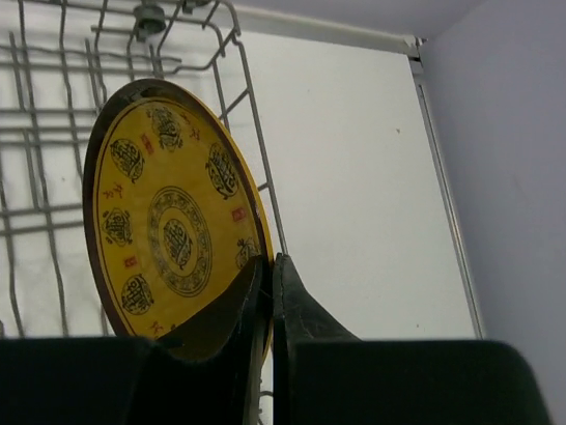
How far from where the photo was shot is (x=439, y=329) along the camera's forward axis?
526mm

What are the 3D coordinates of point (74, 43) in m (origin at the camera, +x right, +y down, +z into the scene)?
(-0.187, -0.152, 0.364)

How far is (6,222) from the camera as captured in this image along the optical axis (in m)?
0.312

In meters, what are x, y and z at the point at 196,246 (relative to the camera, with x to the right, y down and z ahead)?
(-0.041, 0.016, 0.193)

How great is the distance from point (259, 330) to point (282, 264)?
0.045m

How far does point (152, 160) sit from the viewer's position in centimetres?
20.0

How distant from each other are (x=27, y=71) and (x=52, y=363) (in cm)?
38.7

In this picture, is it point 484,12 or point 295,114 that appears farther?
point 484,12

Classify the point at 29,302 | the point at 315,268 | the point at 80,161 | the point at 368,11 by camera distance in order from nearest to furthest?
the point at 29,302
the point at 80,161
the point at 315,268
the point at 368,11

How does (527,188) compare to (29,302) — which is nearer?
(29,302)

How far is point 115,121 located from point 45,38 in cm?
22.0

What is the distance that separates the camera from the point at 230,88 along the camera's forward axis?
44.1 cm

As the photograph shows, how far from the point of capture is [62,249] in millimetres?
329

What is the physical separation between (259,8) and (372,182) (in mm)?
249

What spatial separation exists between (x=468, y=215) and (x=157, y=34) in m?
0.492

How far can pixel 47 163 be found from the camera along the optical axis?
0.336 metres

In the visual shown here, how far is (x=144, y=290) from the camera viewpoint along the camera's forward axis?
217 millimetres

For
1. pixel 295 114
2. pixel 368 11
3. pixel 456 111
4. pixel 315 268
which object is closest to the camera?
pixel 315 268

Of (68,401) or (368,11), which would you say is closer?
(68,401)

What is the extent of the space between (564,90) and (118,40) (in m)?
0.511

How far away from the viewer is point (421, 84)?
636 mm

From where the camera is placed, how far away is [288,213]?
1.464ft

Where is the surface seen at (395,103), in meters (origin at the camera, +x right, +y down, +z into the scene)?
(0.158, -0.154, 0.573)
